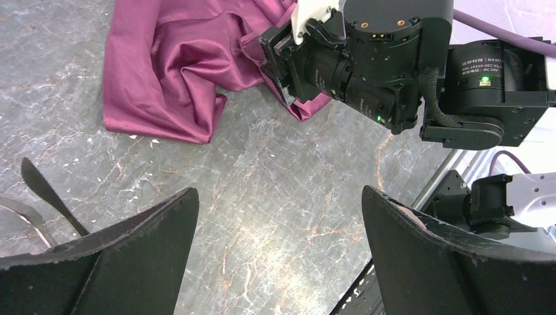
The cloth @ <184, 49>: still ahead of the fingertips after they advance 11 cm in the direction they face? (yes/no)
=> yes
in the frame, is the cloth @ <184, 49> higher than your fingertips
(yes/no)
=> Yes.
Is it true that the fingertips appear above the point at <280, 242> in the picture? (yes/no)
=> Yes.
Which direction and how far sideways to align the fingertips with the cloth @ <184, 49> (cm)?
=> From here, 11.6 cm to the left.
